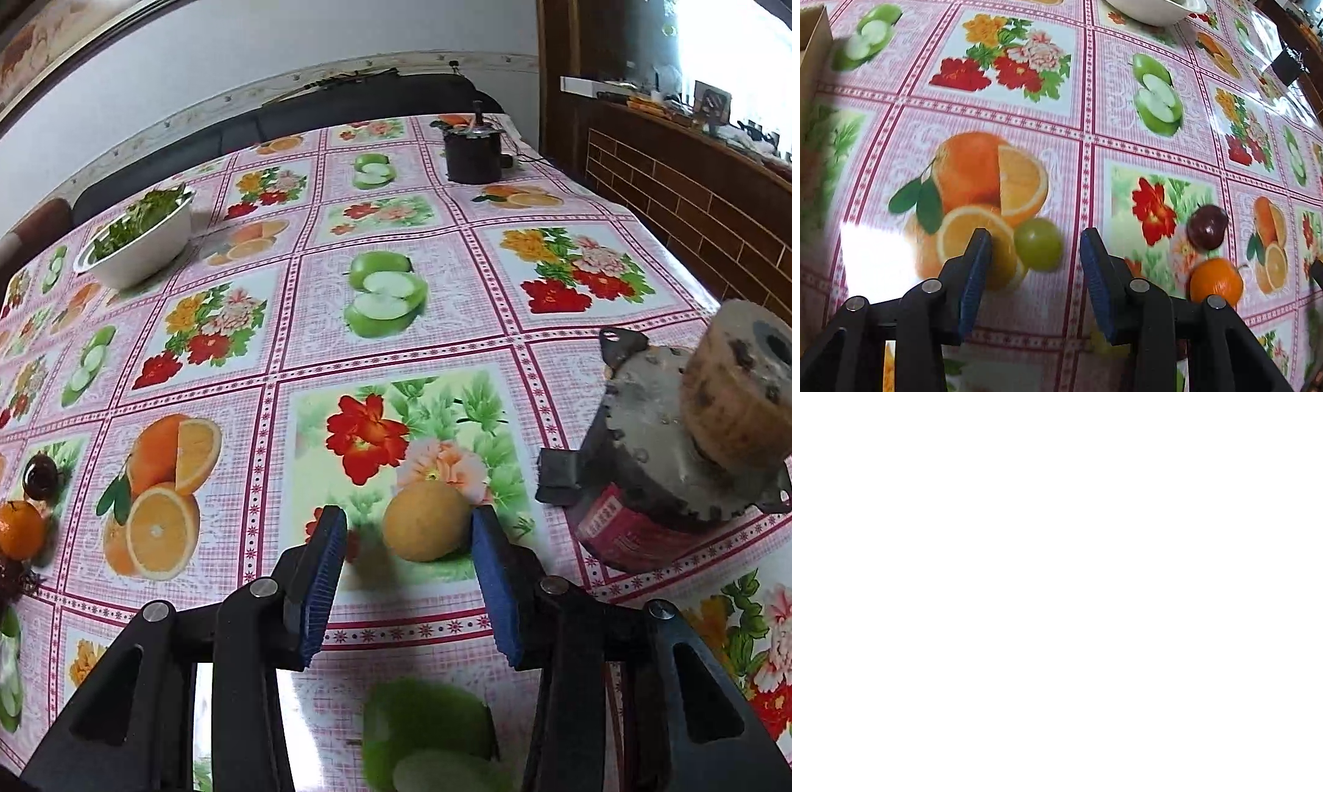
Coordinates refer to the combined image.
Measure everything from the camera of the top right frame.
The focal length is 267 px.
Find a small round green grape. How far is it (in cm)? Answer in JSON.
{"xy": [1039, 244], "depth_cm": 12.7}
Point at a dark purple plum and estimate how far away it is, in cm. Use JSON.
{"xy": [1207, 226], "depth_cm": 13.3}
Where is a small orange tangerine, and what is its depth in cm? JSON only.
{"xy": [1216, 281], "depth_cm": 11.0}
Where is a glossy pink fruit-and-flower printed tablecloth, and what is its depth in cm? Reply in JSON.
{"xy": [1091, 90], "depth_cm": 18.4}
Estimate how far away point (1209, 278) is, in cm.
11.4
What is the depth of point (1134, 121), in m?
0.180
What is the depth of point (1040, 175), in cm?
14.9
